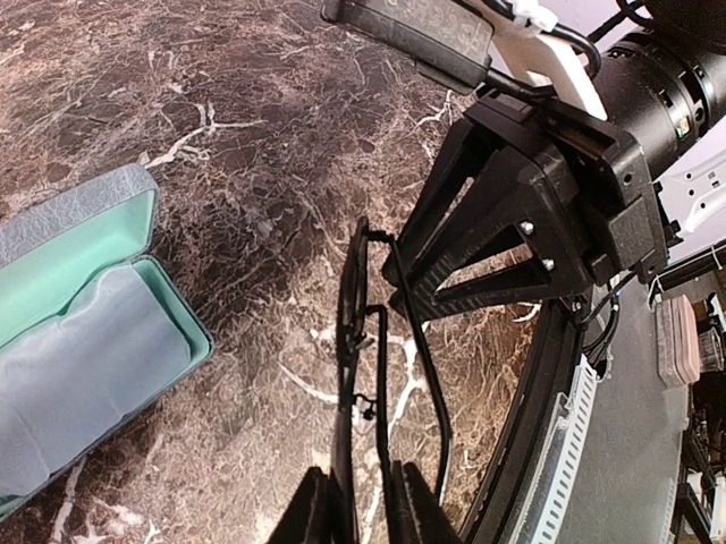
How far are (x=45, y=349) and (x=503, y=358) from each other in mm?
331

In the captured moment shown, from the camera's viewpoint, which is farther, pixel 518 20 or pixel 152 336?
pixel 152 336

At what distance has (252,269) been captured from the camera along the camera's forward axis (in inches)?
9.33

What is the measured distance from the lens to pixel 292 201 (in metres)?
0.271

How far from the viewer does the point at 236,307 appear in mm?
223

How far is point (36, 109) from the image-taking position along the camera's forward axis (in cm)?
19.2

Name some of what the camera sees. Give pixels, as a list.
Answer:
- thin black wire-framed sunglasses (354, 329)

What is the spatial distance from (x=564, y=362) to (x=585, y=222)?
1.001ft

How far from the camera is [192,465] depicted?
17.6 centimetres

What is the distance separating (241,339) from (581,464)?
35.7 centimetres

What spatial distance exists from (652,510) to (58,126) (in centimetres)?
80.0

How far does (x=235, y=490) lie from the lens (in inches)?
7.16

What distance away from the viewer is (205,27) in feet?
0.965

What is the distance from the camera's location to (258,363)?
217 millimetres

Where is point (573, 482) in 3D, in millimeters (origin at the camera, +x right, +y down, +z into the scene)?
(220, 208, 308)

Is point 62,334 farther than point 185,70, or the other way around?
point 185,70

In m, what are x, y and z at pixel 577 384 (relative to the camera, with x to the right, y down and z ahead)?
(0.242, 0.120, 0.361)

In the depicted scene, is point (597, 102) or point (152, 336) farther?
point (152, 336)
